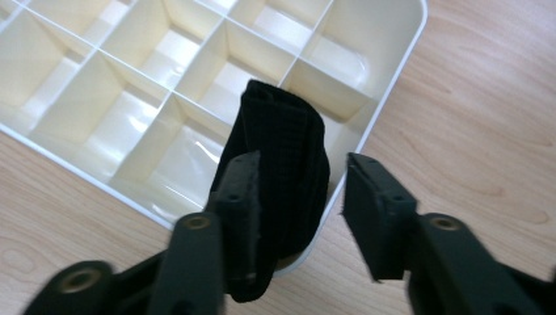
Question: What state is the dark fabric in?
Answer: Folded or rolled up

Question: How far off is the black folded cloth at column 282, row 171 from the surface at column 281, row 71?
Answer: About 11.8 centimetres

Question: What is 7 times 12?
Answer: It's 84

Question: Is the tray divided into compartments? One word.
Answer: Yes

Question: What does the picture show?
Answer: A robot gripper is positioned around a dark piece of fabric at the corner of a cream divided tray on a wood-grain surface.

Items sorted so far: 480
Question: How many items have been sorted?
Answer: 480 items have been sorted so far.

